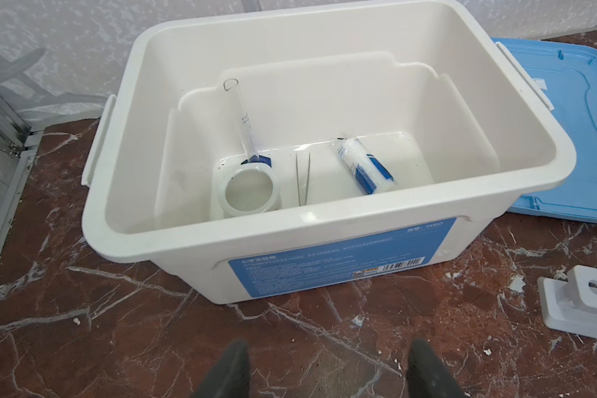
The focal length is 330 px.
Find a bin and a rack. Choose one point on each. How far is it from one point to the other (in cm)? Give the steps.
Bin: pixel (144, 234), depth ≈ 19.3 cm
Rack: pixel (565, 293), depth ≈ 31.9 cm
Difference in the image plane ≈ 34.4 cm
Depth difference = 31.9 - 19.3 = 12.6 cm
Total distance = sqrt(difference in the image plane^2 + depth difference^2) = sqrt(34.4^2 + 12.6^2) = 36.6 cm
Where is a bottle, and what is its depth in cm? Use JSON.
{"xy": [363, 165], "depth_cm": 40.0}
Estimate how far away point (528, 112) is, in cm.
25.4
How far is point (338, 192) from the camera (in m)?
0.41
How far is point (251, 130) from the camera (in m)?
0.42
